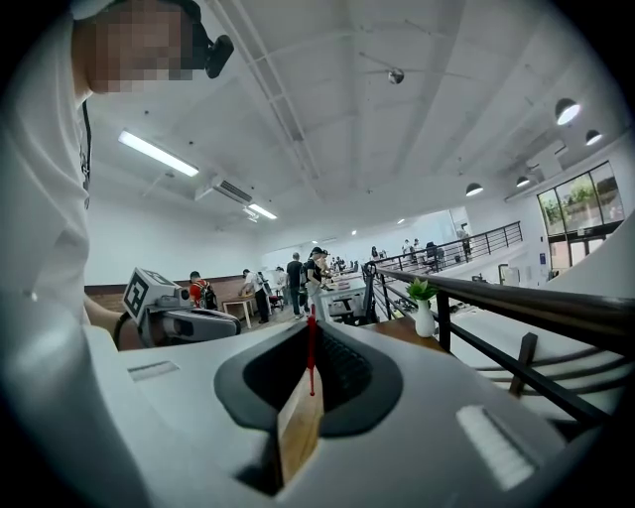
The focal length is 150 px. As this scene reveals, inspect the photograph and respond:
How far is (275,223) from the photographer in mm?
5291

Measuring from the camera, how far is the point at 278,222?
5.26 m

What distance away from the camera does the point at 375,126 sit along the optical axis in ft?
7.63

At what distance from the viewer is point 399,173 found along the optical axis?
405.6 centimetres

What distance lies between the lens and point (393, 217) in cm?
442.1

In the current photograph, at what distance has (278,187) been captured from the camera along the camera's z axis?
12.154 ft

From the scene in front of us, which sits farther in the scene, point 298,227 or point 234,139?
point 298,227

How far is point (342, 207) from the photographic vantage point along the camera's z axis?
4.77 meters

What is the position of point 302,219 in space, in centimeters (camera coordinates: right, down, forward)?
(-47.2, -104.5, 506.8)

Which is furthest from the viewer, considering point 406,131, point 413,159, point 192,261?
point 413,159

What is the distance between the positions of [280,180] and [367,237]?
3.56m

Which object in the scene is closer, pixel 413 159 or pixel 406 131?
pixel 406 131

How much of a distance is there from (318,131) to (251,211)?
231.4 centimetres

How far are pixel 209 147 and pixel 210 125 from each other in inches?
17.58

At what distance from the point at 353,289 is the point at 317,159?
278.8 centimetres

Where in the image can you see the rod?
(311, 347)

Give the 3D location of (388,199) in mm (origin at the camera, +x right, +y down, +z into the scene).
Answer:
(2349, -1629, 4450)

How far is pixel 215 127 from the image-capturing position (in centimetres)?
161.4
